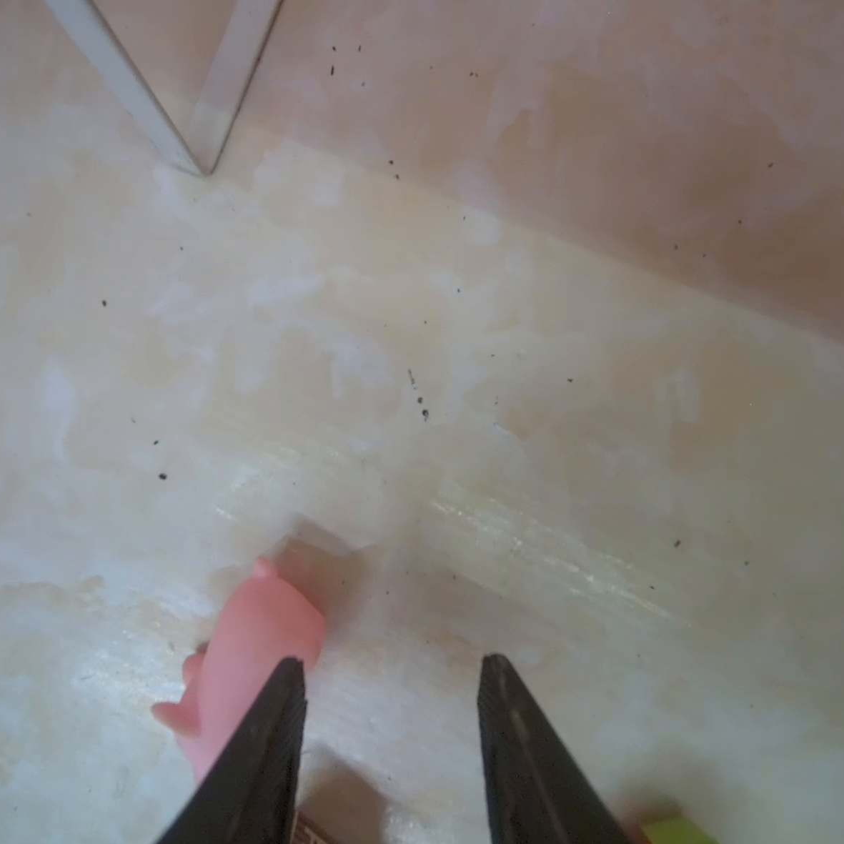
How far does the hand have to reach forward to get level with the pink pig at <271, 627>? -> 2.4 centimetres
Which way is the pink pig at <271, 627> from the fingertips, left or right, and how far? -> 2.9 centimetres to the left
